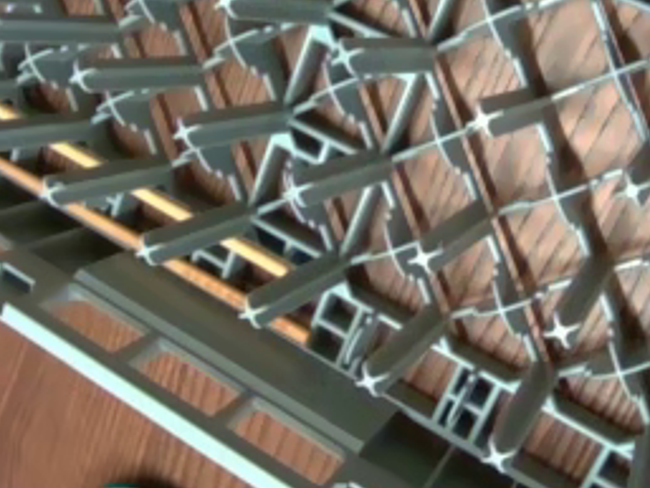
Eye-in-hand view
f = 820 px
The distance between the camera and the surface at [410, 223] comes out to 375 mm.
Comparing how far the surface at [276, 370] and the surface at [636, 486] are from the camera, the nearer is the surface at [636, 486].
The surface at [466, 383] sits 380 mm from the camera.
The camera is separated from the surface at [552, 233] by 348 mm.
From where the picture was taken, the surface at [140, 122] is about 427 mm away.
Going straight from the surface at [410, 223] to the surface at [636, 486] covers 145 mm.
